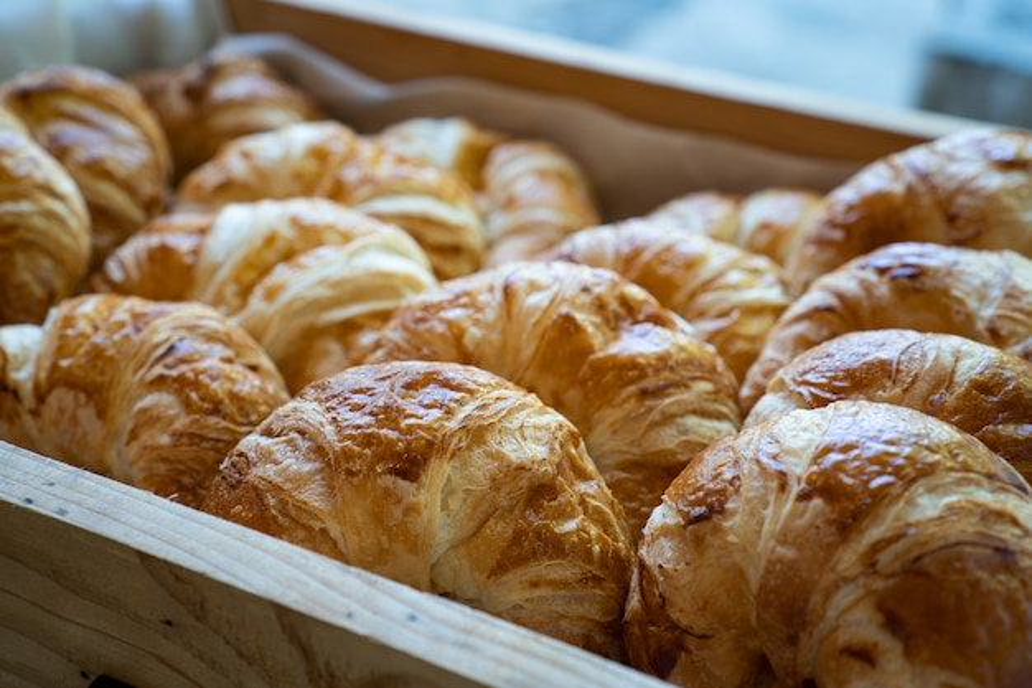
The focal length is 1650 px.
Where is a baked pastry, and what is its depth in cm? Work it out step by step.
Location: (442, 494)
Edge pixels: (254, 431), (630, 560)
Size in the image = √((630 - 254)² + (560 - 431)²) = 398 px
True size ≈ 11.0 cm
Distance = focal length · true size / size in the image = 1650 · 11.0 / 398 = 45.6 cm
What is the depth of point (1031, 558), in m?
0.401
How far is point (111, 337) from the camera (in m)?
0.542
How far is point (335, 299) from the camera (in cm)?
59.4
